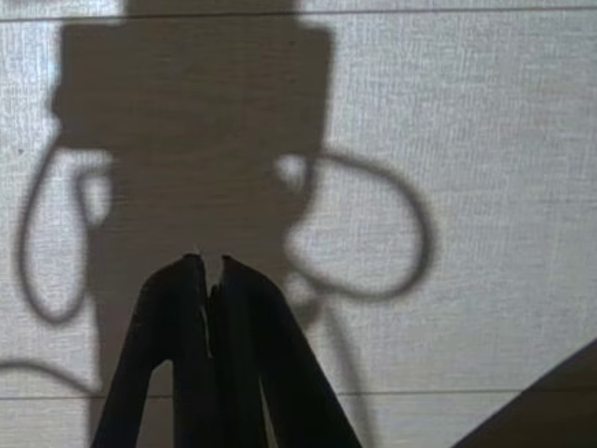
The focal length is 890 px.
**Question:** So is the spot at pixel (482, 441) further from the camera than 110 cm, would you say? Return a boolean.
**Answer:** False

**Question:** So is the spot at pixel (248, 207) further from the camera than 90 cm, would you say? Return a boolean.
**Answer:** False

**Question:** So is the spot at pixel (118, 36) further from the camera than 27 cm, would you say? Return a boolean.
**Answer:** True

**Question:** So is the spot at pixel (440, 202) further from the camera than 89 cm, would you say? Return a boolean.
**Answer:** False

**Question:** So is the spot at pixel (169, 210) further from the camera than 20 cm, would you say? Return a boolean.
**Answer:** True

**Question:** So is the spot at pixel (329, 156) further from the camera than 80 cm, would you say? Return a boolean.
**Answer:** False

